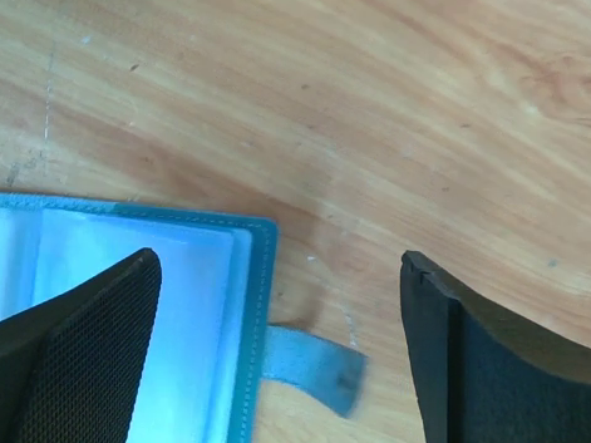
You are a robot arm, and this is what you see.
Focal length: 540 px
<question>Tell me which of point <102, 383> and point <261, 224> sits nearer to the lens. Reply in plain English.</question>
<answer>That's point <102, 383>.</answer>
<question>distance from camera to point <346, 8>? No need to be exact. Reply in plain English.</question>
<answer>It's about 8 inches away.</answer>
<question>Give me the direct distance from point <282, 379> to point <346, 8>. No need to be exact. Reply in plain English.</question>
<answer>Roughly 6 inches in a straight line.</answer>
